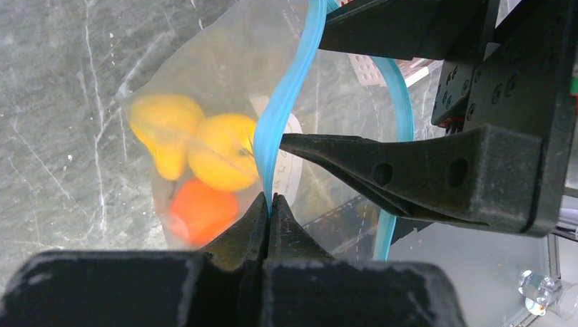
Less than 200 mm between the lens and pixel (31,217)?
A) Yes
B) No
B
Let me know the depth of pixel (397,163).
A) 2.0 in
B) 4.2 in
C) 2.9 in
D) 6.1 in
B
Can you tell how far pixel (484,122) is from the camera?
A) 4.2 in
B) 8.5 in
A
